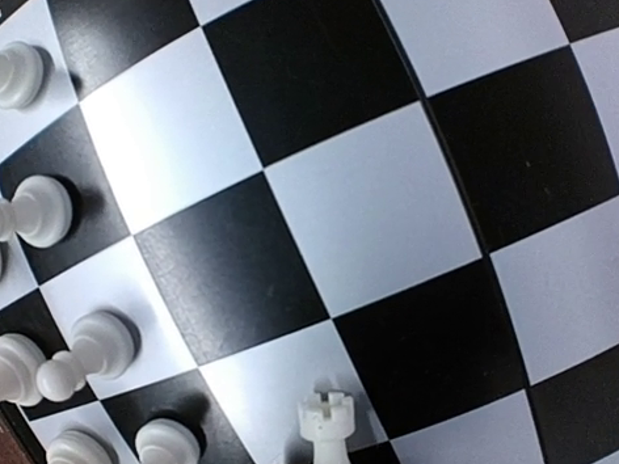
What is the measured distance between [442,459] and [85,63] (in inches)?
4.64

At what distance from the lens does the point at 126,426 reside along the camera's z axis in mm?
98

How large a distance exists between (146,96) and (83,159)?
20mm

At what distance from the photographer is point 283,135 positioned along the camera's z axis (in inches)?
3.20

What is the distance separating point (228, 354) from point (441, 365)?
44 millimetres

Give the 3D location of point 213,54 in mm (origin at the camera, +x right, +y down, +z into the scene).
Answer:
(-19, -34, 80)

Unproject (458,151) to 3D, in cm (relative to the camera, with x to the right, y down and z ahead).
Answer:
(2.7, -1.5, 7.8)

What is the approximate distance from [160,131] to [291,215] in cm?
3.1

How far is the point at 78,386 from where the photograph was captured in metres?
0.078

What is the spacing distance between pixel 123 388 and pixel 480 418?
0.082m

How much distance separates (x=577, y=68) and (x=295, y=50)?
0.055m

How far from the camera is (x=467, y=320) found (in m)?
0.082

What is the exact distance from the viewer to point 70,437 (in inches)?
3.81

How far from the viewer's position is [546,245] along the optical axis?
78mm

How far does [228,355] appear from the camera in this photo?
0.296 feet

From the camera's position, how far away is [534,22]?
71mm

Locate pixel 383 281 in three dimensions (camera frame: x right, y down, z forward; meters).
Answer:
(0.014, 0.009, 0.083)

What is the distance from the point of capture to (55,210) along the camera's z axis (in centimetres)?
8.5
